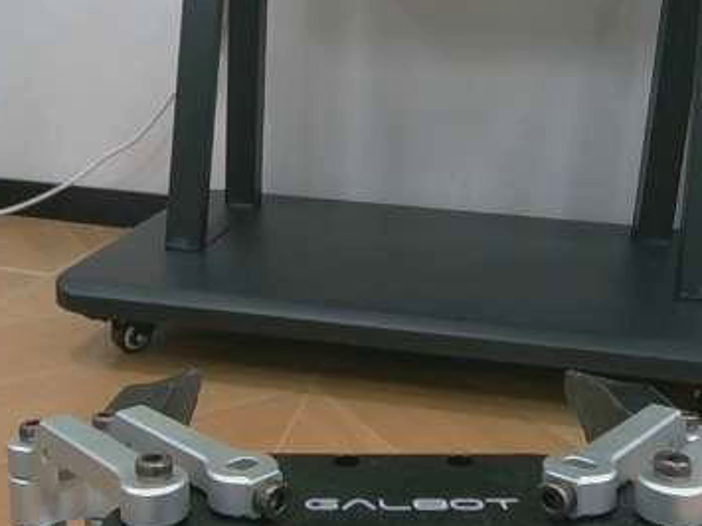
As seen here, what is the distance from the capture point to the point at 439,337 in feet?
2.205

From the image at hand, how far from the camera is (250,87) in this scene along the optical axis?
964mm

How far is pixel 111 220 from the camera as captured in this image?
1.201 m

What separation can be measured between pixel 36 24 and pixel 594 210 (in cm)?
86.5

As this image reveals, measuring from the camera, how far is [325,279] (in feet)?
2.506

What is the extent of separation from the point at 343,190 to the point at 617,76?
406 millimetres

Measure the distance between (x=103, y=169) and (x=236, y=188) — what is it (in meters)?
0.300

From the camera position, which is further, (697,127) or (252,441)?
(697,127)

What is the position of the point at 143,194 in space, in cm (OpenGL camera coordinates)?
(-32.0, 10.6, -118.8)

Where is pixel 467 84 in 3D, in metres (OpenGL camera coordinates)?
(0.160, 0.245, -1.048)

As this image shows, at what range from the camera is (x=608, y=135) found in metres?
1.030

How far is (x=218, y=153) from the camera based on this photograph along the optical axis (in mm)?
1139

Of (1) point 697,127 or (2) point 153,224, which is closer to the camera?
(1) point 697,127

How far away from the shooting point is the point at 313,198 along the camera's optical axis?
3.564 ft

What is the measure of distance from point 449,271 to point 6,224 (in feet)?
2.434

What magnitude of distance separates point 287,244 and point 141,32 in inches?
18.47

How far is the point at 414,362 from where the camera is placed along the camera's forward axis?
31.00 inches

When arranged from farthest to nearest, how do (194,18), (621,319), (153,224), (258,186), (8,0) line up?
(8,0) > (258,186) > (153,224) > (194,18) > (621,319)

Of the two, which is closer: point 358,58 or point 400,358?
point 400,358

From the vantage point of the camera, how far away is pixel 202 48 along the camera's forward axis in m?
0.795

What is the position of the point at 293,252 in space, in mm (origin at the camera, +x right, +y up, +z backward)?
(-62, 12, -843)

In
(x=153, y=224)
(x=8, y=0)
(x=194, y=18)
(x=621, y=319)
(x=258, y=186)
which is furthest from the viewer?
(x=8, y=0)

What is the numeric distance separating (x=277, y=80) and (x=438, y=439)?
62.5cm
